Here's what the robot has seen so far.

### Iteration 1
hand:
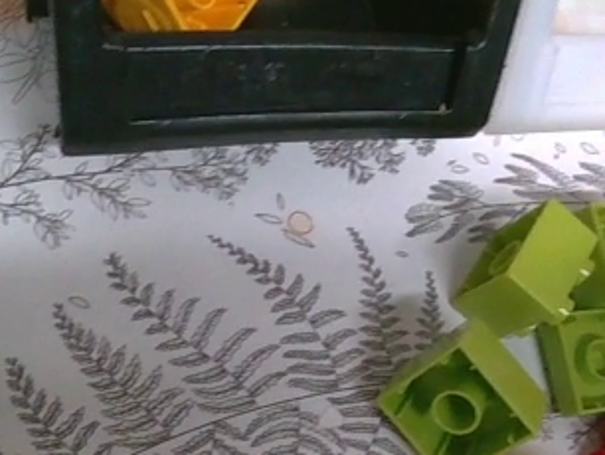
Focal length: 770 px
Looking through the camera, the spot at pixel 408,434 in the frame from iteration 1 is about 20.5 cm away.
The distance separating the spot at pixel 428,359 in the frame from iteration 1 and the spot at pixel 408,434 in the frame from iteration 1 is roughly 2.2 cm.

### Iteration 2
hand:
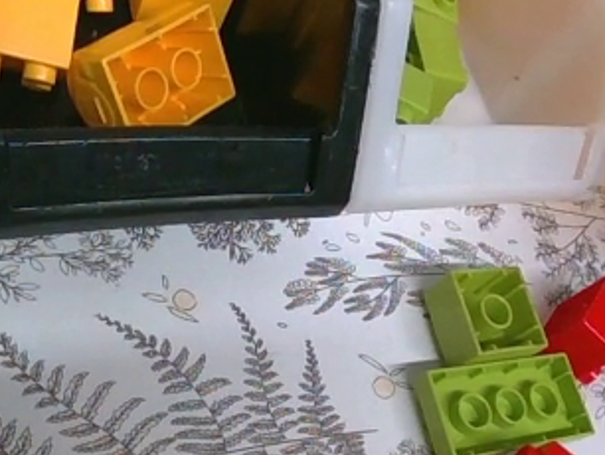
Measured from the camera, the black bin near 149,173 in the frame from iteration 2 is 21.7 cm away.
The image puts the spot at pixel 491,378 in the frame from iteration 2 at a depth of 26.9 cm.
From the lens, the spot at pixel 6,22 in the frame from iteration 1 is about 22.2 cm away.
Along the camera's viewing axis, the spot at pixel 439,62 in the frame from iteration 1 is 21.3 cm out.
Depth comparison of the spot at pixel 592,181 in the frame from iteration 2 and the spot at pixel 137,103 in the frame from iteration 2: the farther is the spot at pixel 592,181 in the frame from iteration 2.
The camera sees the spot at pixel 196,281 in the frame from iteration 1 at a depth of 21.2 cm.
